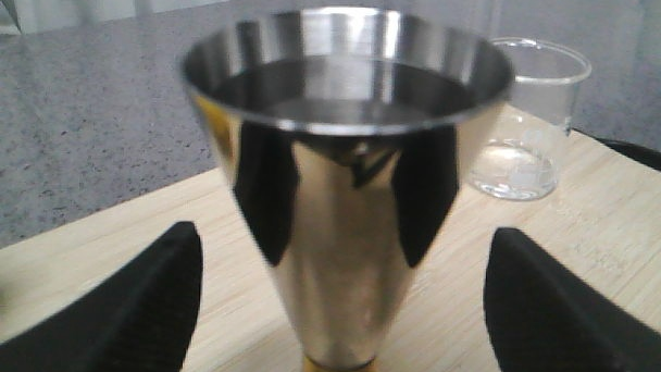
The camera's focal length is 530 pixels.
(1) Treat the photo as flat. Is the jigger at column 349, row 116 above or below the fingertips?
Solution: above
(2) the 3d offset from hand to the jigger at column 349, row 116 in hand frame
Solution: right by 0.0cm; up by 3.7cm; back by 1.0cm
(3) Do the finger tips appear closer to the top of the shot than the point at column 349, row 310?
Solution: yes
